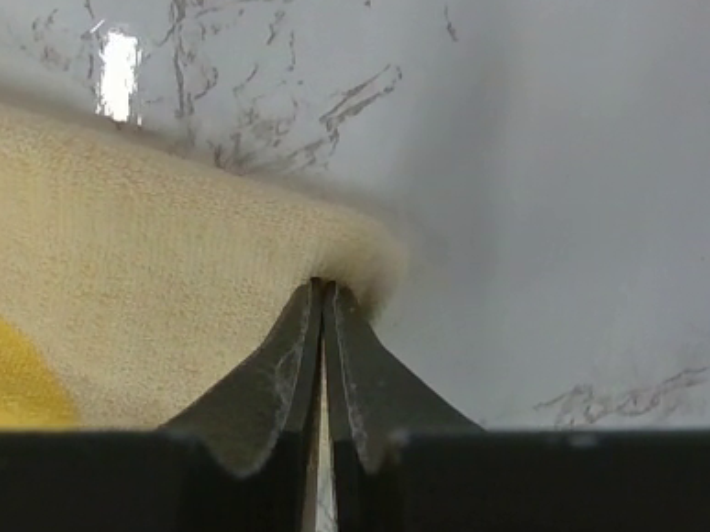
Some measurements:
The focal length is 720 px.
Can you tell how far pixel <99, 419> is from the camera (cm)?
Estimated at 16.2 centimeters.
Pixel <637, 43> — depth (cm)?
I'd estimate 13.7 centimeters.
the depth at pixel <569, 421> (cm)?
The camera is 16.3 centimeters from pixel <569, 421>.
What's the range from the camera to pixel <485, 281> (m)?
Maybe 0.153 meters.
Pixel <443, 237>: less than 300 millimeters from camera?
Yes
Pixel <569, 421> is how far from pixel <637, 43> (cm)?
roughly 8.2 centimeters
